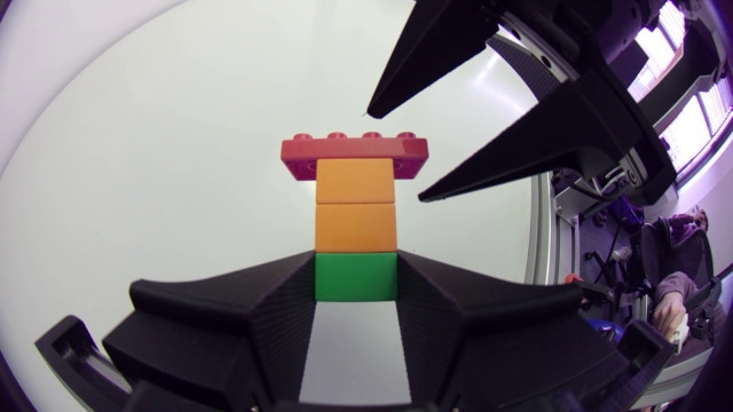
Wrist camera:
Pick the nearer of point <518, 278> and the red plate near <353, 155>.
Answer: red plate near <353, 155>
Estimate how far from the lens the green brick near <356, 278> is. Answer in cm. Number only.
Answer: 9.6
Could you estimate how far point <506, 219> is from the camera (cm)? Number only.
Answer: 29.4
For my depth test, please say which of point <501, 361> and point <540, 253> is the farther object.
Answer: point <540, 253>
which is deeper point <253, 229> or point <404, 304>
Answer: point <253, 229>
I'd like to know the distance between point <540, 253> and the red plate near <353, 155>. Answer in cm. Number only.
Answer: 28.9
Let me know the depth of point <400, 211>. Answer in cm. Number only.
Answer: 26.7
